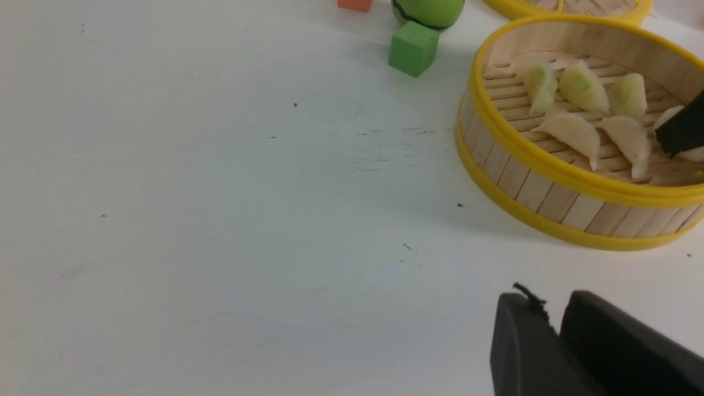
Query: What's the camera's distance to point 233,242, in metres? No need to be exact.
Result: 0.36
Query: Please tell me whether point 416,266 or point 364,105 is farther from the camera.
Result: point 364,105
Query: Is point 445,88 at a shallower depth than point 627,146?
Result: no
